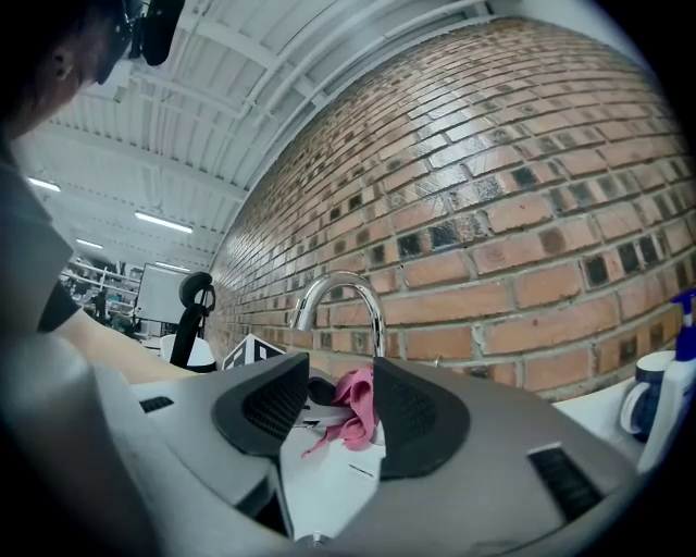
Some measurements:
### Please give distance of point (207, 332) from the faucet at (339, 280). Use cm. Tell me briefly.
About 305.2 cm.

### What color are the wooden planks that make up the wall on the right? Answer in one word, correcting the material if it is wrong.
Brick

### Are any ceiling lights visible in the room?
Yes, there are.

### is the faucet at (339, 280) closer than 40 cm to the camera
Yes

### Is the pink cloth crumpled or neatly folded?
The pink cloth is crumpled.

